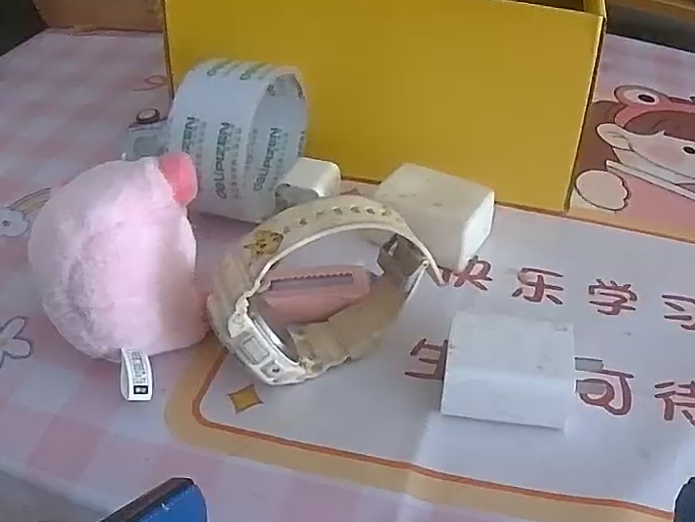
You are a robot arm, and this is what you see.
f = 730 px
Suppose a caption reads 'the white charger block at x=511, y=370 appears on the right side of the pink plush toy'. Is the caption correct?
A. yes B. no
A. yes
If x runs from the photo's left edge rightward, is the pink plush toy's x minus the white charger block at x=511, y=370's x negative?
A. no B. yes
B. yes
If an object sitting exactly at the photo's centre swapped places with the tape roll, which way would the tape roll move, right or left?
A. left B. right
B. right
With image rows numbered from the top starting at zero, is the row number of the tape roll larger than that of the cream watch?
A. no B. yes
A. no
